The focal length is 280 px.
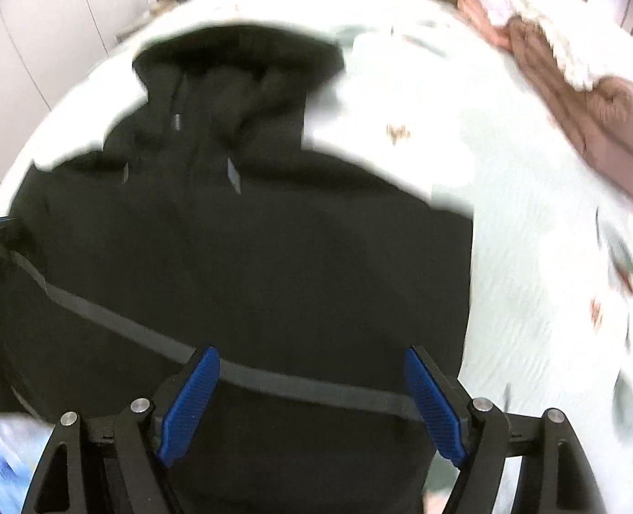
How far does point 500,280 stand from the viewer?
0.206m

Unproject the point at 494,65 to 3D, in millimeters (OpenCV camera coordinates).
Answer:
(417, -459, 443)

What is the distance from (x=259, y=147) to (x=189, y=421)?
0.192m

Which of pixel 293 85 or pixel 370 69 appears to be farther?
pixel 370 69

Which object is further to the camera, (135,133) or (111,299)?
(135,133)

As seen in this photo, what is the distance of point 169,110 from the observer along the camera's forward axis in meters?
0.227

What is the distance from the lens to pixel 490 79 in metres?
0.390

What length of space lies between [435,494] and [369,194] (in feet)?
0.748

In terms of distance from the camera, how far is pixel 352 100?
0.299 m

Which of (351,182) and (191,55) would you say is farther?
(191,55)

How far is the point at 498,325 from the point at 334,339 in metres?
0.143

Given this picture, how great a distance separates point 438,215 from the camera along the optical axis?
189 millimetres

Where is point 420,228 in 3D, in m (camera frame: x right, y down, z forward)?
(0.071, -0.020, 0.183)

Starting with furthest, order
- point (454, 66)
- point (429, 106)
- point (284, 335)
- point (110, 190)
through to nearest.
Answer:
point (454, 66), point (429, 106), point (110, 190), point (284, 335)

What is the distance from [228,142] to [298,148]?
0.204 ft

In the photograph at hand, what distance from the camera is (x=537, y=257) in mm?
217

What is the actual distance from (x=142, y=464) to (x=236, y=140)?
0.226 meters

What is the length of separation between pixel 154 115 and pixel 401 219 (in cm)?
25.1

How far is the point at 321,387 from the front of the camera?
0.468 feet

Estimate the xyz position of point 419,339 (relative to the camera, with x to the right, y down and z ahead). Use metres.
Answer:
(0.061, 0.048, 0.153)

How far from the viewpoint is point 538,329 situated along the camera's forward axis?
18.8 centimetres

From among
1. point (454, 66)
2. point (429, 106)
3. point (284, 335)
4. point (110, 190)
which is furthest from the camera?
point (454, 66)

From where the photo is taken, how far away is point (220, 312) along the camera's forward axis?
16.1cm
